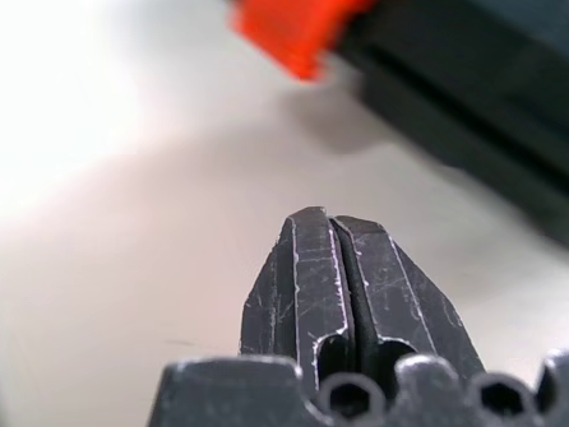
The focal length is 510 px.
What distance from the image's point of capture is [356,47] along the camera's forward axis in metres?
0.146

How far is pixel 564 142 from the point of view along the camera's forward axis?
12.3 cm

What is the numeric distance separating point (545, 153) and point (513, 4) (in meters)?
0.039

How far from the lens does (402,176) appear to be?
0.537 feet

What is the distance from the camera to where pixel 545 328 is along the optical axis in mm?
144

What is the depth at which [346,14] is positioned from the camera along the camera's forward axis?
0.140 metres

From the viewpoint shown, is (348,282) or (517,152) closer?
(348,282)

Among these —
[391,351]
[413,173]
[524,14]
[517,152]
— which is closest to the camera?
[391,351]

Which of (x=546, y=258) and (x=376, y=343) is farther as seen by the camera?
(x=546, y=258)

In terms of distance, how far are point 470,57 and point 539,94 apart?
0.019m

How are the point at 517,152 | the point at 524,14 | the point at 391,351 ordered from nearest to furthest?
1. the point at 391,351
2. the point at 524,14
3. the point at 517,152

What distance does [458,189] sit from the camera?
16.3cm

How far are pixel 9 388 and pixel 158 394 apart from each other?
10.3 cm

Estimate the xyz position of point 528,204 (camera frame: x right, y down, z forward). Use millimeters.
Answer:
(72, -3, 147)

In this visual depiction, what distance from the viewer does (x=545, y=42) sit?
0.113 m

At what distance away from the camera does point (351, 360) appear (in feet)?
0.211

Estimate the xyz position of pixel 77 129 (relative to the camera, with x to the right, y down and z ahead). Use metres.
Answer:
(-0.067, -0.027, 0.165)

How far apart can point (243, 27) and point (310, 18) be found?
24 millimetres

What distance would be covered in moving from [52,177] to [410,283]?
4.95 inches

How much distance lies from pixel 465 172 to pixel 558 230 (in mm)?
34

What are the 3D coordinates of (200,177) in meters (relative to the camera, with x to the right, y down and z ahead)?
(-0.026, -0.011, 0.159)

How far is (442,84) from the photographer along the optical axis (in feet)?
0.445
